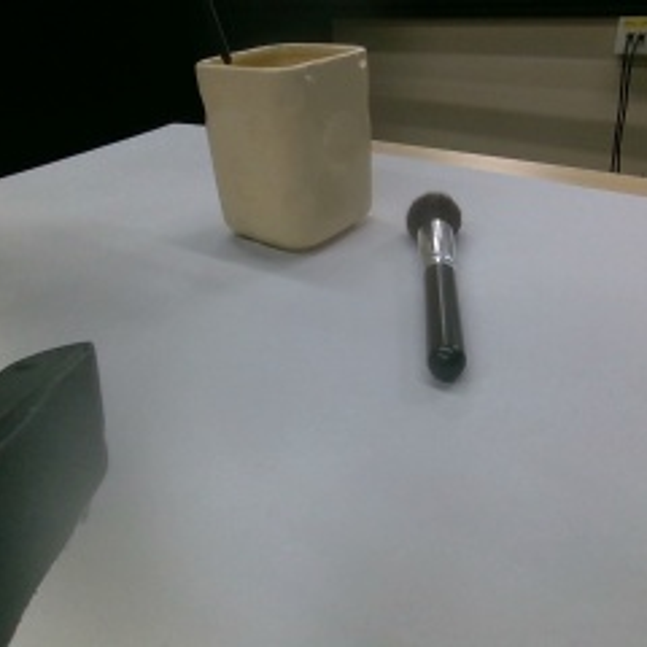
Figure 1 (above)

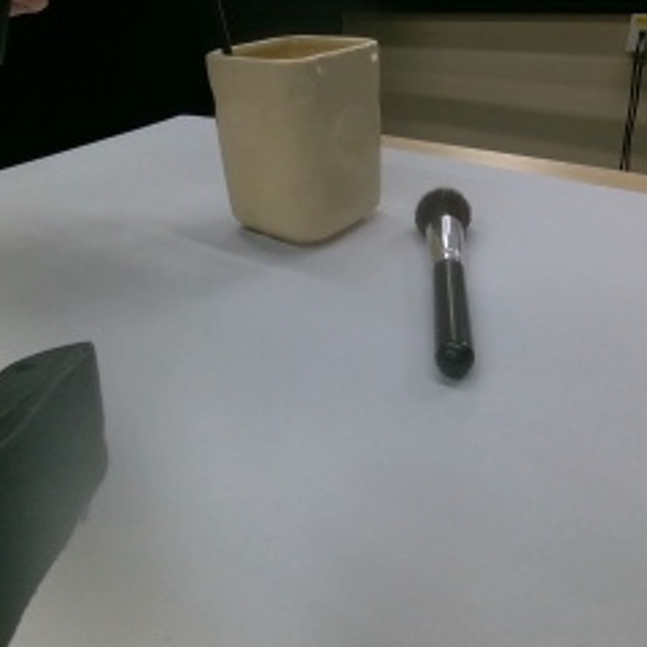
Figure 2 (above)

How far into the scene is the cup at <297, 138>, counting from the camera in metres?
~0.322 meters
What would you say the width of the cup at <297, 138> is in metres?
~0.097 meters
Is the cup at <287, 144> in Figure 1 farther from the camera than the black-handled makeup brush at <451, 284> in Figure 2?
Yep
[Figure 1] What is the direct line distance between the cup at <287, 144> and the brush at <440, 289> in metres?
~0.120 meters
